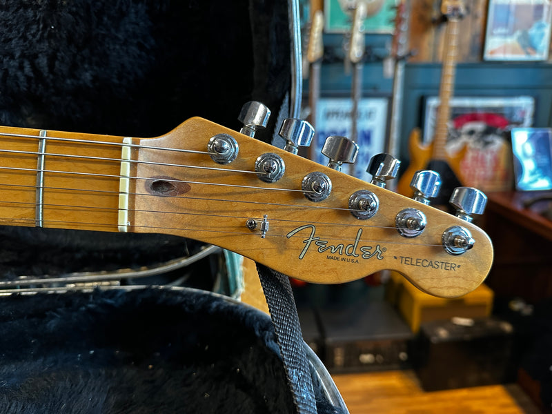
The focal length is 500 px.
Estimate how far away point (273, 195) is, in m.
0.232
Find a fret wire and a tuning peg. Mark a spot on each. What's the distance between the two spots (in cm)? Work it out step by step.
Fret wire: at (40, 178), depth ≈ 23.1 cm
Tuning peg: at (468, 202), depth ≈ 23.2 cm
Offset in the image plane ≈ 19.6 cm
Depth offset = 23.2 - 23.1 = 0.1 cm
Distance = √(offset in the image plane² + depth offset²) = √(19.6² + 0.1²) = 19.6 cm
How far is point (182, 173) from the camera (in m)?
0.228
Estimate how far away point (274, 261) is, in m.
0.234
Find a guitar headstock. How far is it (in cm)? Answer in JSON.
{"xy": [293, 212], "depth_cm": 23.3}
